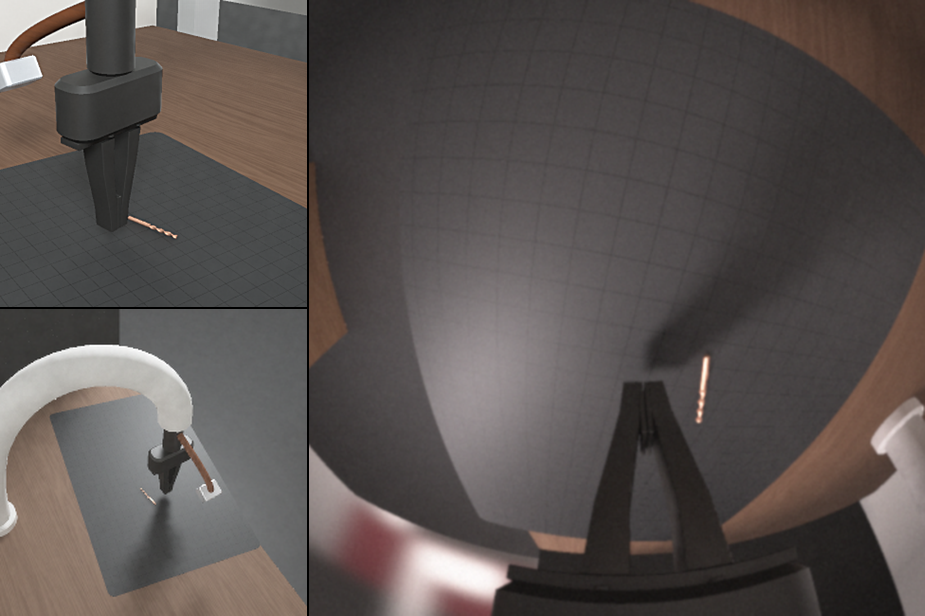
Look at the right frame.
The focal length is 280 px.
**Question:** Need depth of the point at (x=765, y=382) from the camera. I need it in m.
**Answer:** around 0.168 meters

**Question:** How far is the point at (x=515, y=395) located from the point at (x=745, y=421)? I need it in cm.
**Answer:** around 16.7 centimeters

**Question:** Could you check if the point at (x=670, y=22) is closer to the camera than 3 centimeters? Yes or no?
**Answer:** no

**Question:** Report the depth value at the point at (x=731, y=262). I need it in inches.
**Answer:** around 5.1 inches

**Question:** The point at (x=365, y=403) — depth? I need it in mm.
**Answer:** around 1292 millimeters

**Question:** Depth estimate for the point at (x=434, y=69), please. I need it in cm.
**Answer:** around 8.1 centimeters

